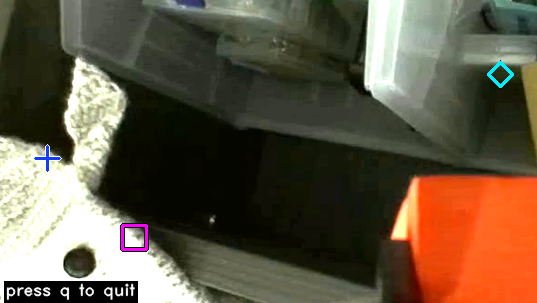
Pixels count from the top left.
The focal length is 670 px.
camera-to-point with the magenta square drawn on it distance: 388 millimeters
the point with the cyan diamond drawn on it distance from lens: 499 millimeters
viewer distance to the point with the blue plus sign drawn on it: 424 millimeters
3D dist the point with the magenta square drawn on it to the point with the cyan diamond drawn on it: 293 millimeters
